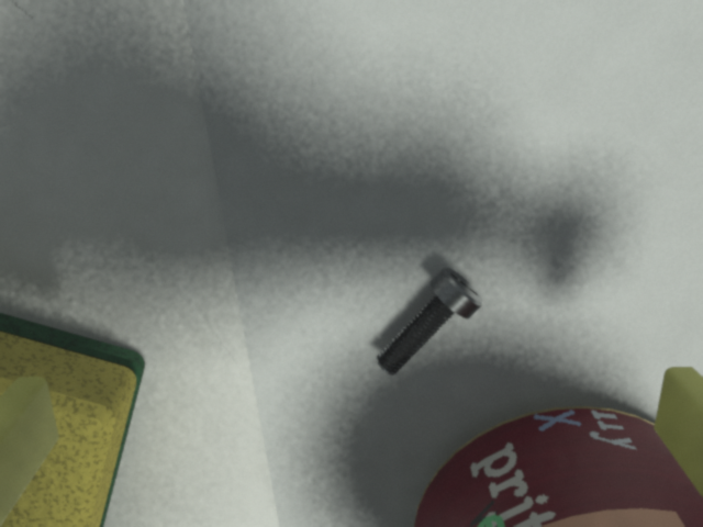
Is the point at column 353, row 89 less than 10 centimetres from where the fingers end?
yes
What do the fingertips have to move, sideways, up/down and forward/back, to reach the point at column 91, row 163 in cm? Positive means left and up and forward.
(5.4, 3.2, 4.0)
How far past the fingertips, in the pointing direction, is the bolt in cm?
3.1
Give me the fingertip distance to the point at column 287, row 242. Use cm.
4.4
